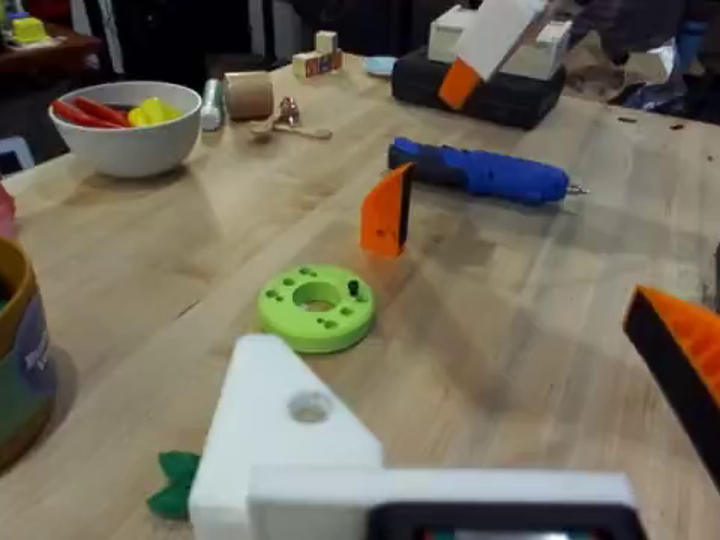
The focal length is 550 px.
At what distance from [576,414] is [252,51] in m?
2.790

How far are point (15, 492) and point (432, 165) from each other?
0.466 metres

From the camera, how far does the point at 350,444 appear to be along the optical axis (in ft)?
0.409

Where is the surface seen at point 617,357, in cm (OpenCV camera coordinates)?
(19.3, 6.6, 40.3)

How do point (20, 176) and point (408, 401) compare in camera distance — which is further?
point (20, 176)

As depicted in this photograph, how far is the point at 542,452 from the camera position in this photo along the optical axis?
13.11 inches

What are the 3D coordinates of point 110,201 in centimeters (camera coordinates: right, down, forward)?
(-25.5, -7.0, 56.9)

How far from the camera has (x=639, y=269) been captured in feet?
1.633

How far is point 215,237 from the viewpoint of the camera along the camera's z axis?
1.703 ft

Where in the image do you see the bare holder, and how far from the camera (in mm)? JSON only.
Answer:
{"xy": [284, 441], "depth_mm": 124}

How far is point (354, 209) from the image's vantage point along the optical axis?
0.572 meters

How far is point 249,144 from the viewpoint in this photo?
0.698 metres

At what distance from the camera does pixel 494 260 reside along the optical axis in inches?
19.75

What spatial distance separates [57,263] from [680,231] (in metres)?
0.599

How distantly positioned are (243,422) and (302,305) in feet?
1.007

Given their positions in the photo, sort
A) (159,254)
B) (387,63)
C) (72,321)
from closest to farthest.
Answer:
(72,321) → (159,254) → (387,63)

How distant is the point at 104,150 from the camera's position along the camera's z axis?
0.561m
